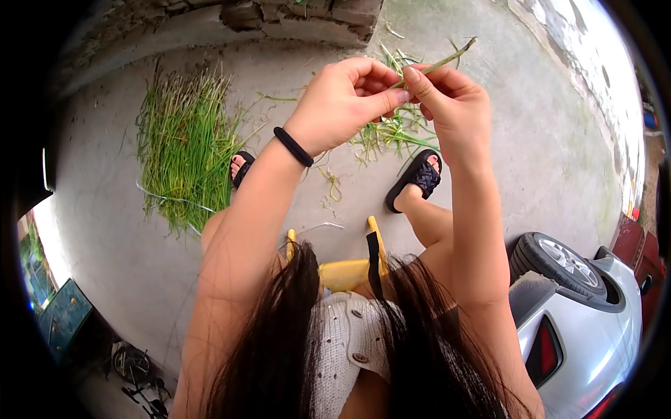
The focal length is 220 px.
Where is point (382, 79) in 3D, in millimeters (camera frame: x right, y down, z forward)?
(36, -127, 181)

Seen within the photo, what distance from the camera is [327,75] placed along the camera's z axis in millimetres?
155

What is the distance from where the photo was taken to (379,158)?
693mm

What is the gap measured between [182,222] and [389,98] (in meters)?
0.925

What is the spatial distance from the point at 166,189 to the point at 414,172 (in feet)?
3.053

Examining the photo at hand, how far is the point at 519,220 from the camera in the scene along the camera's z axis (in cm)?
83.1

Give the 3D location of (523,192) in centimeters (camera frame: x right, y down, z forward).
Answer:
(87.2, -8.2, 77.5)

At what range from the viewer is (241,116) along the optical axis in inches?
23.79

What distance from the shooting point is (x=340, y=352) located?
19.3 centimetres

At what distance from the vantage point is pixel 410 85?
0.539ft

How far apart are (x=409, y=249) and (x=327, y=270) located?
47.0cm

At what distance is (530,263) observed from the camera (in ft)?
2.031

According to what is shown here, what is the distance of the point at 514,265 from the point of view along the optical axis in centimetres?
75.3

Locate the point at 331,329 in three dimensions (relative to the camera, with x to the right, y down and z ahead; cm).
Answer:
(-1.7, 14.2, 22.3)

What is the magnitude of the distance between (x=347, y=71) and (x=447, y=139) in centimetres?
10.7

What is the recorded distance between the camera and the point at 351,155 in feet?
2.215
